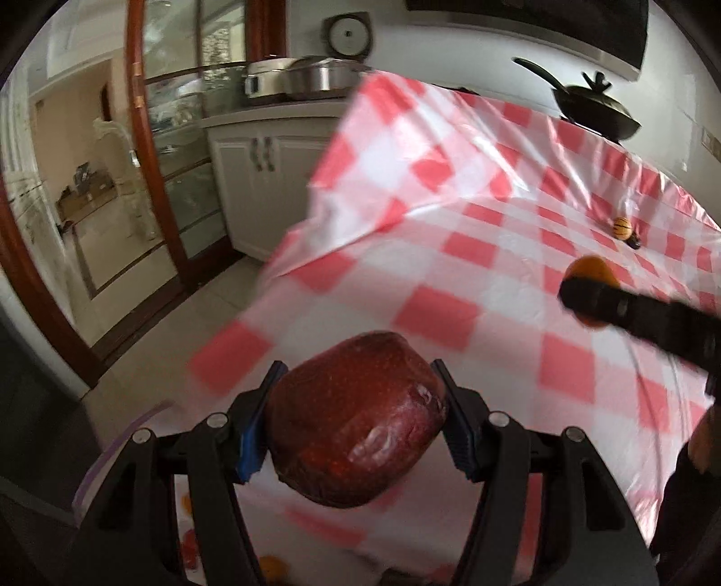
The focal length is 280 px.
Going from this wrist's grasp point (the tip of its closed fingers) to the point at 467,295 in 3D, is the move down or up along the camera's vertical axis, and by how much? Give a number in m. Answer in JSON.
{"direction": "up", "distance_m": 0.036}

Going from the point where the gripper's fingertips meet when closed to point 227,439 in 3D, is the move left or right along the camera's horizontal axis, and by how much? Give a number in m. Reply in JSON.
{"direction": "left", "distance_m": 0.039}

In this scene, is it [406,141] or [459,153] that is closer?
[406,141]

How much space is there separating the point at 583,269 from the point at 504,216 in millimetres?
279

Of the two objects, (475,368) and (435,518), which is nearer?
(435,518)

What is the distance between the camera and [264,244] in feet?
3.809

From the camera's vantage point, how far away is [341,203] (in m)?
0.242

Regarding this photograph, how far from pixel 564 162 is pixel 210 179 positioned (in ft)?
4.882

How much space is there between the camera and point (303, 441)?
0.217 ft

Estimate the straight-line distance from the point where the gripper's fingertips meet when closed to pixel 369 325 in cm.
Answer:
6.5

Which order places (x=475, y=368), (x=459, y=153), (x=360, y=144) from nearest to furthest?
(x=475, y=368), (x=360, y=144), (x=459, y=153)

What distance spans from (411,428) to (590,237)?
46.6 cm

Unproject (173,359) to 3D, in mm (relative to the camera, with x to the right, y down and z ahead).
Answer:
(-794, 267, 970)

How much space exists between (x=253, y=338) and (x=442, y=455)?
142 mm

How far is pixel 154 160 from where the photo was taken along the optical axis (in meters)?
0.851

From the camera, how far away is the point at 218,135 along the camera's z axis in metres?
0.879

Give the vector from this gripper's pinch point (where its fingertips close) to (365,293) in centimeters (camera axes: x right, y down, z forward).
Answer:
(0.5, -3.8, 8.8)

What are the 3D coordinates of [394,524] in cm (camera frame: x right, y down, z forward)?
(1.6, 10.8, 9.8)

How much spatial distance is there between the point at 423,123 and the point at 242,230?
44.21 inches

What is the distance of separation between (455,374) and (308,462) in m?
0.124

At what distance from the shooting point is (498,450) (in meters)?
0.062

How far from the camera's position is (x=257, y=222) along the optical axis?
1.091m

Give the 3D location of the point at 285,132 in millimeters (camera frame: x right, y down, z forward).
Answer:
(-227, -501, 720)

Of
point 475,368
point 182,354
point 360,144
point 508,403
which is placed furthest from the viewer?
point 182,354

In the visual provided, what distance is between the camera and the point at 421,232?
0.958 ft

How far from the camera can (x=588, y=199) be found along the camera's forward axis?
1.245 feet

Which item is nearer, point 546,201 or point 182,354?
point 546,201
